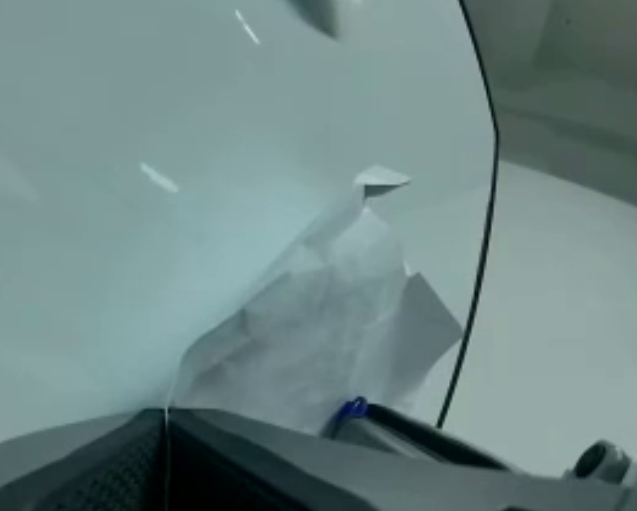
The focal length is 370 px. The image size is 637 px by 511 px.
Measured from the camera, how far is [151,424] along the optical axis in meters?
0.09

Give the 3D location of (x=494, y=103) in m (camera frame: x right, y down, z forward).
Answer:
(0.348, -0.272, 0.697)

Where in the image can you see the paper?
(334,322)

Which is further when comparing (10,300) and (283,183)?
(283,183)

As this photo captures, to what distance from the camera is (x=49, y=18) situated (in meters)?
0.06

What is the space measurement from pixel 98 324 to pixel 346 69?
17.6cm

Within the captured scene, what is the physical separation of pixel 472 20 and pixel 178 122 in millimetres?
620

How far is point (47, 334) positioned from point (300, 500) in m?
0.07

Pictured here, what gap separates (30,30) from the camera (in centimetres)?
6.0

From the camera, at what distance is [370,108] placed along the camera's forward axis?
216mm

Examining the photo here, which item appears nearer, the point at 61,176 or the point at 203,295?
the point at 61,176

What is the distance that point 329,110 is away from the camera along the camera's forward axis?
0.18 m

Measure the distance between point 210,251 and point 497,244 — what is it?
694 mm

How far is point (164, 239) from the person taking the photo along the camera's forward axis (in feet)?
0.33

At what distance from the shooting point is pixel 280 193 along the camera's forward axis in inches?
5.81

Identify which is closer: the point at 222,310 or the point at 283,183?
the point at 222,310

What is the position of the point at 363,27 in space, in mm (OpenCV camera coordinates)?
(35, -134, 210)

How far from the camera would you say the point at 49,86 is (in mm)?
67
